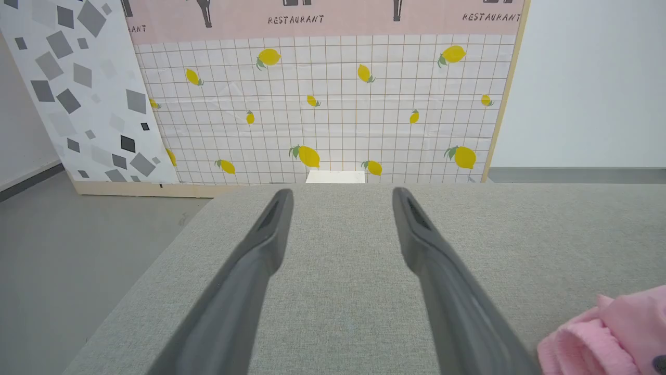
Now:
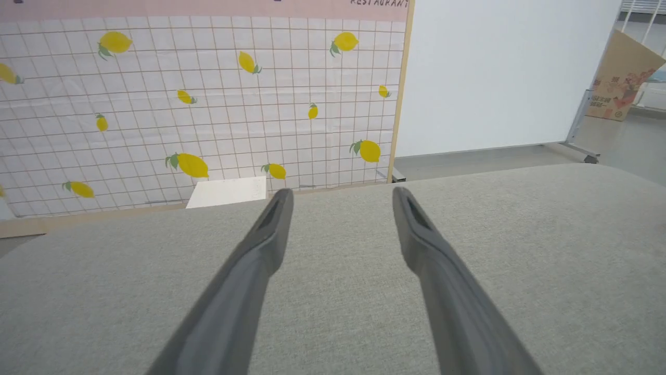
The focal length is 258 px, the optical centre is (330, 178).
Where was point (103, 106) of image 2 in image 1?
[253, 105]
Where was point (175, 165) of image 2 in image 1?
[295, 155]
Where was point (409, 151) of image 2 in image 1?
[508, 162]
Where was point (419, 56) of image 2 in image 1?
[527, 66]
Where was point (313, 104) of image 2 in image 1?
[415, 110]
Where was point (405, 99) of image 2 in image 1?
[506, 109]
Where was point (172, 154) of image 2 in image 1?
[295, 146]
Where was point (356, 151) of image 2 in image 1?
[450, 156]
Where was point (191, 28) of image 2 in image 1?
[324, 46]
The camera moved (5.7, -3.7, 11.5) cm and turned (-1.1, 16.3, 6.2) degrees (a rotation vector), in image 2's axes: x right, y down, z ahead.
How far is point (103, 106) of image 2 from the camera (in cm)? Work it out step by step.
In image 1: (253, 105)
Lens distortion: too large to triangulate
Depth by eye ≈ 62.4 cm
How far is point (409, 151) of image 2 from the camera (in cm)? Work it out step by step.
In image 1: (508, 162)
Lens distortion: small
Without the rotation = (508, 162) rotated by (1.1, -16.3, -6.2) degrees = (413, 146)
Disparity in y = 146 - 151 = -5 px, too small to triangulate
Depth by eye ≈ 108.1 cm
